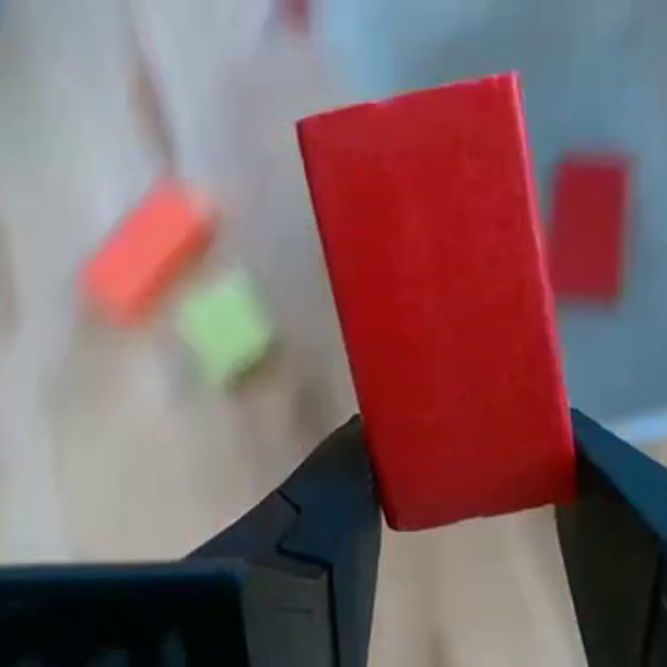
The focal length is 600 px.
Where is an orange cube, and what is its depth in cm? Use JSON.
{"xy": [156, 243], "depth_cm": 26.4}
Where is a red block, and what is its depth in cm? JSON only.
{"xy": [419, 175], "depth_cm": 7.7}
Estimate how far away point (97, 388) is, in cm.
26.6
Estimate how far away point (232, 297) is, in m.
0.253
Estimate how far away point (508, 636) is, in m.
0.225
